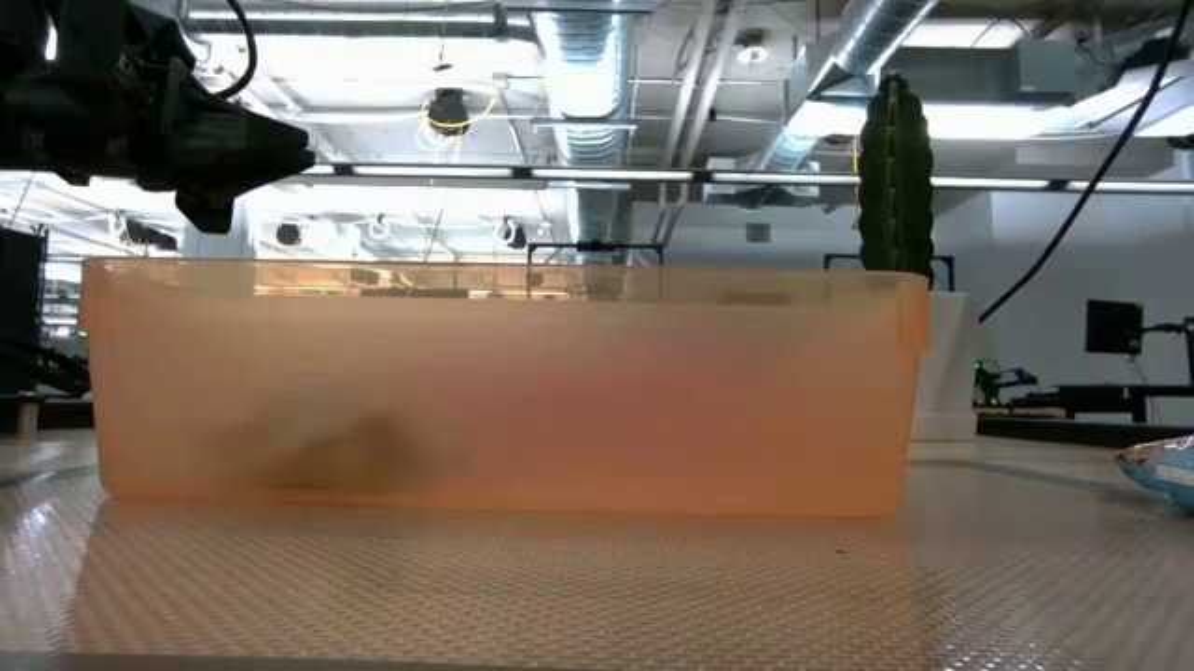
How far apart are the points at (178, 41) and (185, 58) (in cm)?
1.5
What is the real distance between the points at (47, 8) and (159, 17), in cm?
7.2
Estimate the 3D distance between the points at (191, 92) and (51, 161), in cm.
9.0
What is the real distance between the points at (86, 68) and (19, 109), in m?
0.093
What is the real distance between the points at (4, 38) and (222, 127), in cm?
13.1
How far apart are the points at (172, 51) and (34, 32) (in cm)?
7.0
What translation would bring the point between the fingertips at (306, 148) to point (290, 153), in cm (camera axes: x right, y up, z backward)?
-1.5, -0.2, -0.7
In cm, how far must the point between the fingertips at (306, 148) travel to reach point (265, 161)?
3.1
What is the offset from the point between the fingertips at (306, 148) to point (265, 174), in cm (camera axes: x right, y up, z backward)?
-2.9, -1.7, -0.2
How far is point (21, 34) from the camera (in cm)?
36.7
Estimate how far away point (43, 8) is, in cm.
38.3
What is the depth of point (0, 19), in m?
0.358
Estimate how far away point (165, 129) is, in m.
0.349
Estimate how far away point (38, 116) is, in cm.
35.2
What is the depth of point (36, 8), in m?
0.377
